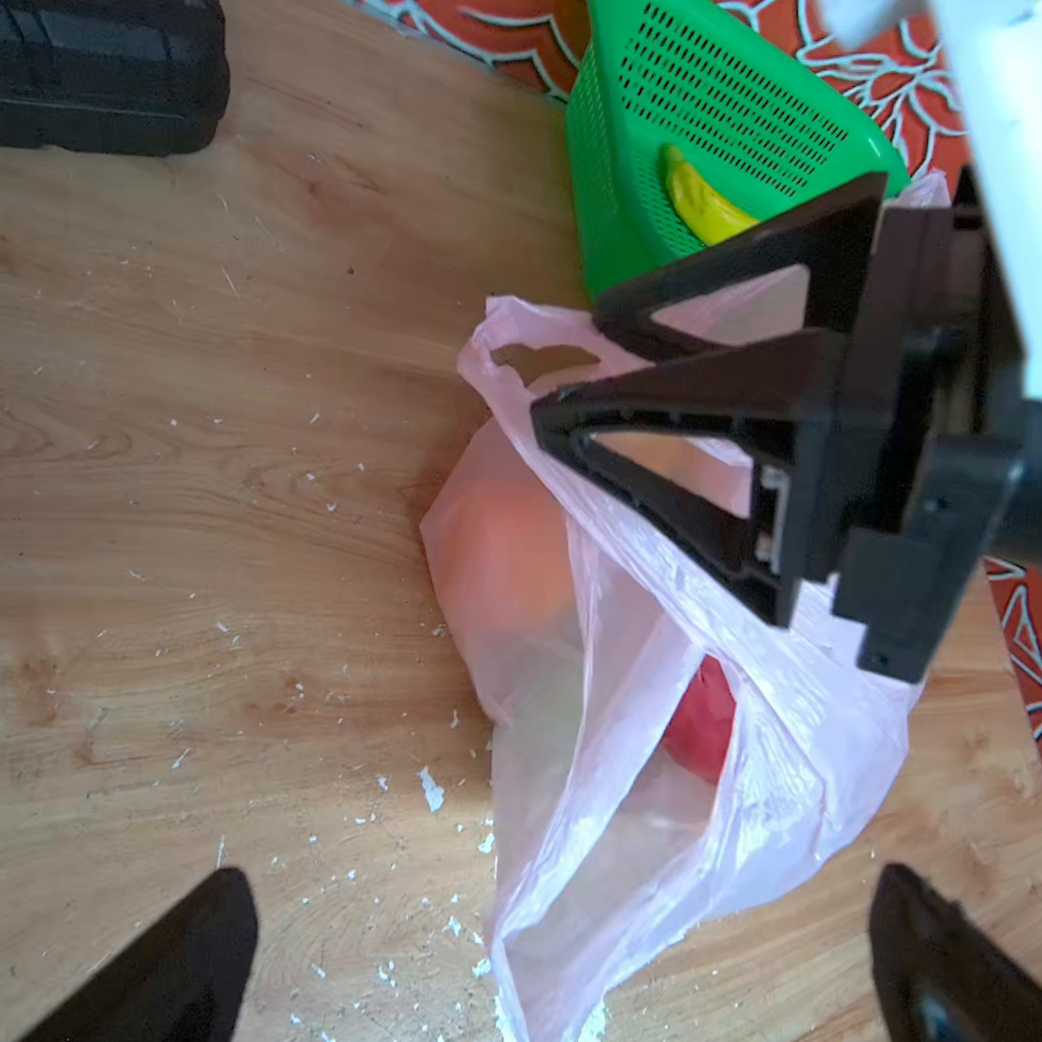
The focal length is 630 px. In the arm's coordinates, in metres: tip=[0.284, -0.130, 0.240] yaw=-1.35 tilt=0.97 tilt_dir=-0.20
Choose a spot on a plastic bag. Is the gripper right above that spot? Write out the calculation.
Plastic bag: at (589, 621)
Spot straight below the gripper: (283, 850)
Error right in the image ≈ 0.071 m
Error up in the image ≈ 0.073 m
Image right, in the arm's axes = (cos(yaw), sin(yaw)) = (cos(-1.35), sin(-1.35)) = (0.219, -0.976)
Image up, in the arm's axes = (-sin(yaw), cos(yaw)) = (0.976, 0.219)
Move = error right × image right + error up × image up = 0.071 × (0.219, -0.976) + 0.073 × (0.976, 0.219) = (0.087, -0.053) m
New position = tip + move = (0.284, -0.130) + (0.087, -0.053) = (0.371, -0.183) m
Distance to move = √(0.087² + (-0.053)²) = 0.102 m
Lined up (within 0.02 m)? 0.102 ≥ 0.02, so no
